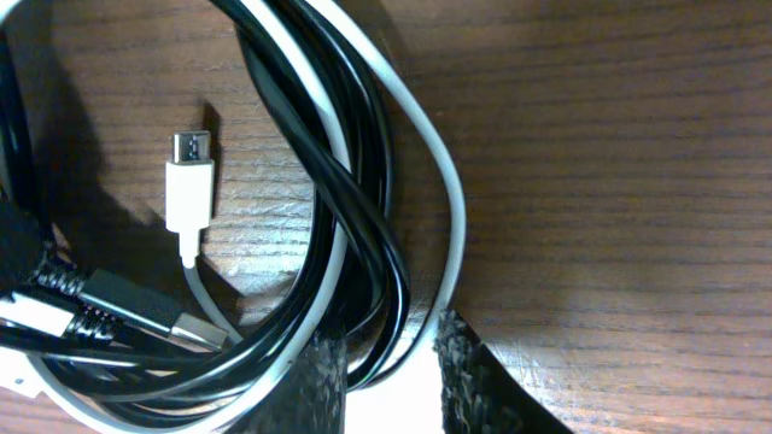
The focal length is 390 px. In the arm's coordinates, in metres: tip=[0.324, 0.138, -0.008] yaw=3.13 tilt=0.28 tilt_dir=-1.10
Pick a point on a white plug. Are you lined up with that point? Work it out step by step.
White plug: pixel (191, 164)
Going straight down, the gripper lands at: (381, 358)
Offset right in the picture ≈ -0.045 m
Offset up in the picture ≈ 0.046 m
Picture right, in the arm's axes = (cos(yaw), sin(yaw)) = (cos(3.13), sin(3.13)) = (-1.000, 0.012)
Picture up, in the arm's axes = (-sin(yaw), cos(yaw)) = (-0.012, -1.000)
Move = offset right × picture right + offset up × picture up = -0.045 × (-1.000, 0.012) + 0.046 × (-0.012, -1.000) = (0.044, -0.047) m
Goal = tip + move = (0.324, 0.138) + (0.044, -0.047) = (0.368, 0.091) m
Distance to move = √(0.044² + (-0.047)²) = 0.064 m
Lined up (within 0.02 m)? 0.064 ≥ 0.02, so no
